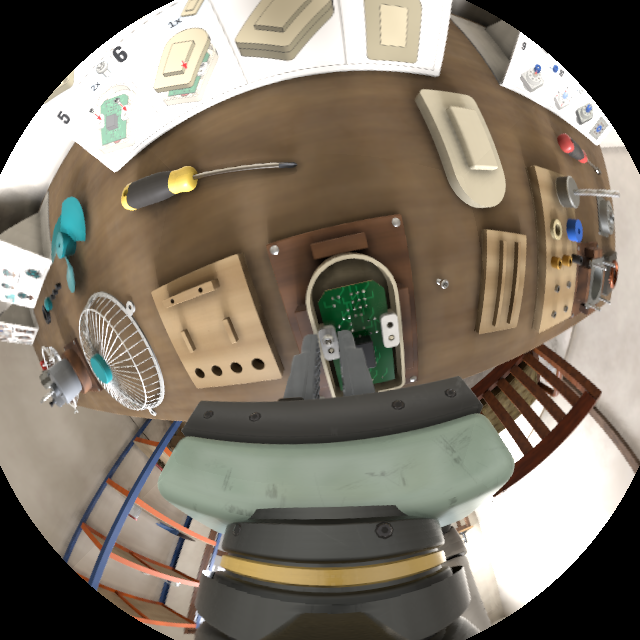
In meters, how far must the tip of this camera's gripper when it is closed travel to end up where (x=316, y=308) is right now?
0.038

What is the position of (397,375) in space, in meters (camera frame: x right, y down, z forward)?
(0.081, 0.058, 0.207)

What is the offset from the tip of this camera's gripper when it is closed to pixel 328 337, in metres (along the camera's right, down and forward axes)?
(0.000, -0.005, 0.003)

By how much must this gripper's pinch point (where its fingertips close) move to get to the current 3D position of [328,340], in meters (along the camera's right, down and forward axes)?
(0.000, -0.002, 0.007)

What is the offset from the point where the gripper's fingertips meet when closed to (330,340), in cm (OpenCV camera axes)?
(0.2, -0.2, 0.5)

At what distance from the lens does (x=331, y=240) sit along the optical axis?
0.156 meters

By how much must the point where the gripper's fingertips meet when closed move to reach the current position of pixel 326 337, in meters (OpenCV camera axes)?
(-0.002, -0.005, 0.003)

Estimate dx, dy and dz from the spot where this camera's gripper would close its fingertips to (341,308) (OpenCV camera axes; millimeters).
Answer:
(10, -28, 6)

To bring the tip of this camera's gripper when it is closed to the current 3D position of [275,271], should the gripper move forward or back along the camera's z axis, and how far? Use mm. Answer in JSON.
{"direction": "forward", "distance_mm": 22}

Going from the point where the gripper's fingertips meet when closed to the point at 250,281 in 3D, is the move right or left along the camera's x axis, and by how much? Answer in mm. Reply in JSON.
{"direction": "left", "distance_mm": 73}

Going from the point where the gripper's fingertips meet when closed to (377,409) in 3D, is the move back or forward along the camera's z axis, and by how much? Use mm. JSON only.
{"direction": "back", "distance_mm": 98}

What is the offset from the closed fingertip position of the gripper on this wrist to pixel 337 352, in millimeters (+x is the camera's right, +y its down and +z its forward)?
(8, 9, 15)

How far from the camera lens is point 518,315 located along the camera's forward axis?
189 mm

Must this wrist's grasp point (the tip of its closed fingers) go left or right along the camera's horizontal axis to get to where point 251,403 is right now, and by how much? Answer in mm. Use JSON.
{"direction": "left", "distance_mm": 33}

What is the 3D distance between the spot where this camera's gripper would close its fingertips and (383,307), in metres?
0.053

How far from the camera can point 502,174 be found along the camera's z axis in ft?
0.407

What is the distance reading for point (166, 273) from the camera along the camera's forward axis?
196 mm
